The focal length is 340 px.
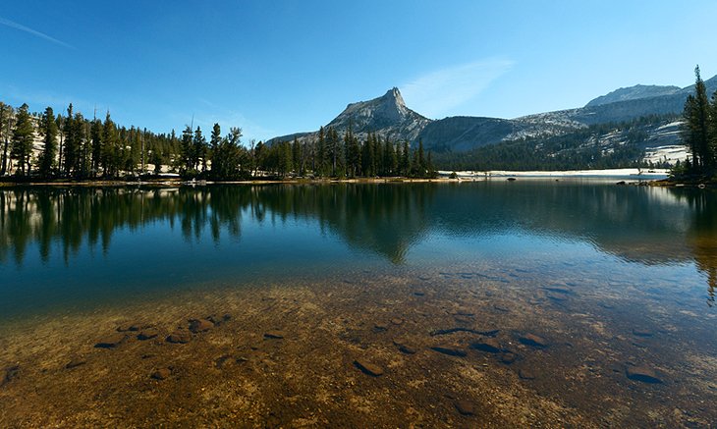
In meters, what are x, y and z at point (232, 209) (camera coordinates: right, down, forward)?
(-19.99, -0.78, 53.38)

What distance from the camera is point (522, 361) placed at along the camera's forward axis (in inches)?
424

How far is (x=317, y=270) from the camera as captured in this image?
70.5 feet

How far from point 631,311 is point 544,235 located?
62.2 feet

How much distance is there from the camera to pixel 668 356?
10984 mm

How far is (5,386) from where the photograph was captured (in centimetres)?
952

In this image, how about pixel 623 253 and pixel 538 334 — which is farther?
pixel 623 253

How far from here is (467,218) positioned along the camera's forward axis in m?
43.4

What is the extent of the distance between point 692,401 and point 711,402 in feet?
1.47

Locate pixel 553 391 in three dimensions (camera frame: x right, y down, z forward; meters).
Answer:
(5.38, 4.87, 9.29)

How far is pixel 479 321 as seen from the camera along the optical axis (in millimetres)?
13742

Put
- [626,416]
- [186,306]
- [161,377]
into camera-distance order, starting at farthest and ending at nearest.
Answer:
[186,306]
[161,377]
[626,416]

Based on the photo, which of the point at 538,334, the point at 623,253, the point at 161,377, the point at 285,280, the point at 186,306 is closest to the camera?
the point at 161,377

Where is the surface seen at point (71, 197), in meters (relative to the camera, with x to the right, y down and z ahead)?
(-55.43, -3.22, 65.00)

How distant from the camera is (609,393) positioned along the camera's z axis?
9188 millimetres

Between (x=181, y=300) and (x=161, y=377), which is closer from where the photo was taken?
(x=161, y=377)

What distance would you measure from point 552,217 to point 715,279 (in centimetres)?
2614

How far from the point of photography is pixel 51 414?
27.6 feet

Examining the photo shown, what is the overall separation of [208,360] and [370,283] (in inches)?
384

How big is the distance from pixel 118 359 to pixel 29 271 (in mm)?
15284

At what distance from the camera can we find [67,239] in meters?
29.4

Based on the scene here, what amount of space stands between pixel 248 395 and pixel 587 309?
14.4 meters

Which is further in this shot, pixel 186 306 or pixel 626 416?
pixel 186 306
